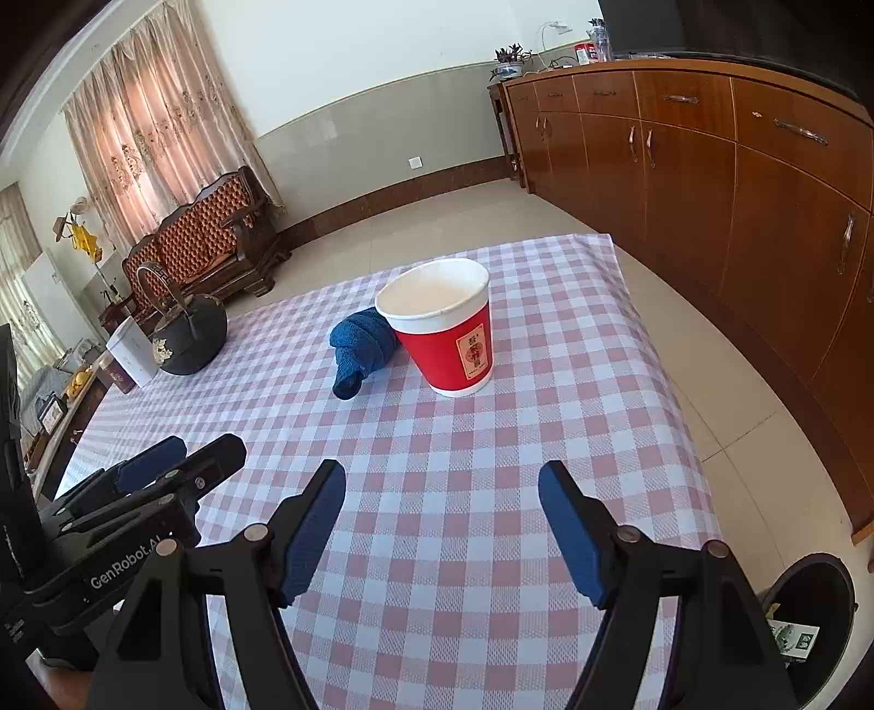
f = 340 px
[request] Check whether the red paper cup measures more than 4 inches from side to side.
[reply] Nope.
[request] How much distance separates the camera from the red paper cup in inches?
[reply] 7.7 inches.
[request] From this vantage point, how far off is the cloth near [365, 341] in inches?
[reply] 9.7 inches.
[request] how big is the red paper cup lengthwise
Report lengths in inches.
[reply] 3.7 inches.
